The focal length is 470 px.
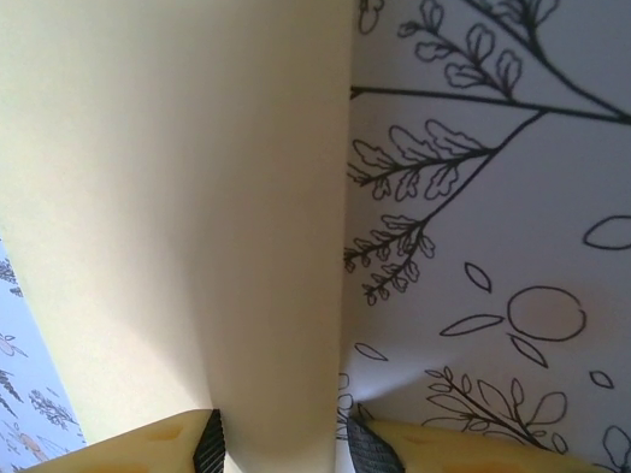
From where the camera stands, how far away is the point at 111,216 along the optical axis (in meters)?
0.086

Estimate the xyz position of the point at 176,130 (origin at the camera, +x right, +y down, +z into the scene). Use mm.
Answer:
(-21, -16, 69)

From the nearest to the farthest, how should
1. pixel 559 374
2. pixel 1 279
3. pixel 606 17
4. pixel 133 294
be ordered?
pixel 606 17, pixel 559 374, pixel 133 294, pixel 1 279

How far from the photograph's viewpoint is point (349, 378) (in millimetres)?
83

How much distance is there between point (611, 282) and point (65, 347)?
12.8cm

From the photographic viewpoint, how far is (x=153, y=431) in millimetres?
76

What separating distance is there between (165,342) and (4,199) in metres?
0.050

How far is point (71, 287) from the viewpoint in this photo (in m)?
0.107

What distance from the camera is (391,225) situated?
0.212ft

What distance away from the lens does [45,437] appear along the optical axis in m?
0.176

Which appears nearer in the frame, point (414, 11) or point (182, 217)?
point (414, 11)

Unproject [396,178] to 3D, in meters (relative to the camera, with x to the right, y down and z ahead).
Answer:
(0.010, -0.007, 0.061)

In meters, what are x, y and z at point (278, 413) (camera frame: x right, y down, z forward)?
(-0.007, 0.035, 0.091)

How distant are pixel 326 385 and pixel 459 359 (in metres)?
0.025

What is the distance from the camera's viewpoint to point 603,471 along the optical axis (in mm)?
64

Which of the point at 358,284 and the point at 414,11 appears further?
the point at 358,284

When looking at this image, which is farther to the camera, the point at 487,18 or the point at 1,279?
the point at 1,279

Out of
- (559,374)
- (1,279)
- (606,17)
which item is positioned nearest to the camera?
(606,17)

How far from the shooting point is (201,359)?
9.3 centimetres

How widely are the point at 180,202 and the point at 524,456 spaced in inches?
2.57

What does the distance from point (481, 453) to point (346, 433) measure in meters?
0.028

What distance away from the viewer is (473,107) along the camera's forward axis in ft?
0.174

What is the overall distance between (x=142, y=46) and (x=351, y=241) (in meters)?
0.040
